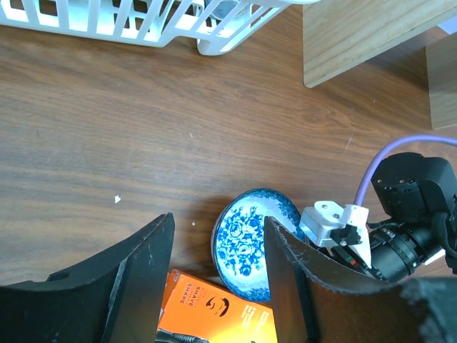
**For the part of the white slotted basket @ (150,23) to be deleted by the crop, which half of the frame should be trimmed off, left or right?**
left

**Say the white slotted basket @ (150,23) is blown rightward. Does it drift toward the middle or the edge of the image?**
the middle

